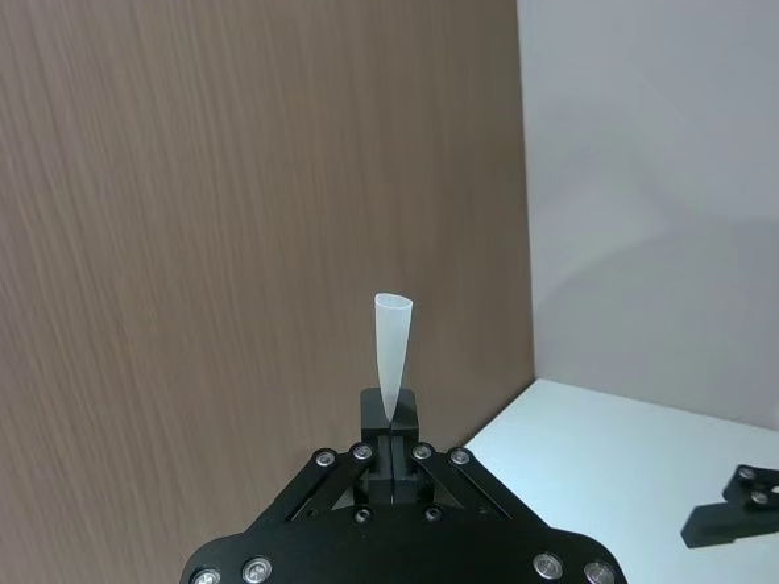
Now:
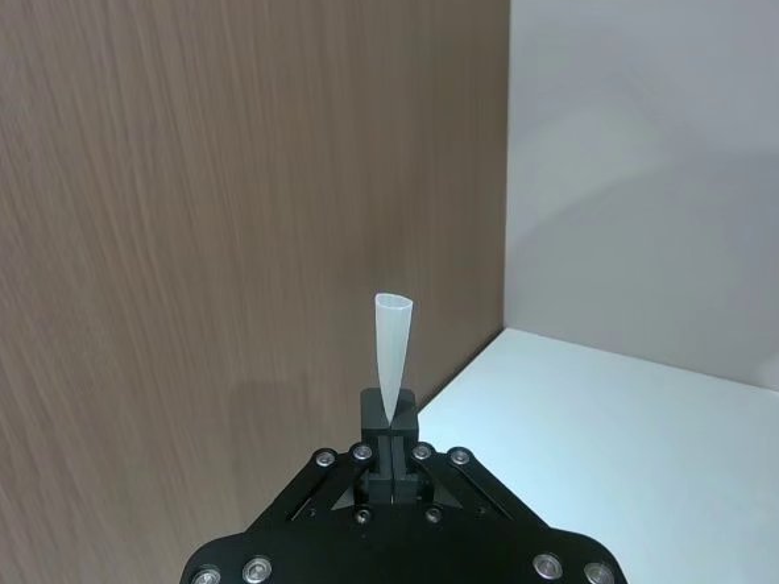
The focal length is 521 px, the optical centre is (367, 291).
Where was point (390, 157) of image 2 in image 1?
[421, 235]
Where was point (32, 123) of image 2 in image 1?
[168, 237]
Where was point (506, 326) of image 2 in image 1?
[538, 376]
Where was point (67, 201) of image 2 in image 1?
[187, 286]
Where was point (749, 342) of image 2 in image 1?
[763, 386]
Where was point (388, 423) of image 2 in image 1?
moved
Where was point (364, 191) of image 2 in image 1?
[400, 264]
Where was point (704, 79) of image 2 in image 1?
[691, 157]
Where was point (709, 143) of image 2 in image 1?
[703, 209]
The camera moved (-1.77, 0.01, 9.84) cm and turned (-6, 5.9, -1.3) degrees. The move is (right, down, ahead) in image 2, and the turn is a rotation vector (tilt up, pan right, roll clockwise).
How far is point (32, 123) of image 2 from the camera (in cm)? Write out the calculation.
In image 1: (168, 237)
Lens distortion: small
With the camera's turn undone = (168, 237) rotated by (6, -5.9, 1.3) degrees = (102, 172)
Parallax in x = 102 - 32 = 70 px
Pixels from centre = 102 - 367 = -265 px
Depth = (focal length × move right - pixels from centre × move ahead) / parallax = (521 × (-1.77) - (-265) × 9.84) / 70 = (-922.17 - (-2607.6)) / 70 = 1685.43 / 70 = 24.1 cm
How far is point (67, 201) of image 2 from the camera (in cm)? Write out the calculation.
In image 1: (187, 286)
Lens distortion: small
With the camera's turn undone = (187, 286) rotated by (6, -5.9, 1.3) degrees = (124, 225)
Parallax in x = 124 - 67 = 57 px
Pixels from centre = 124 - 367 = -243 px
Depth = (focal length × move right - pixels from centre × move ahead) / parallax = (521 × (-1.77) - (-243) × 9.84) / 57 = (-922.17 - (-2391.12)) / 57 = 1468.95 / 57 = 25.8 cm
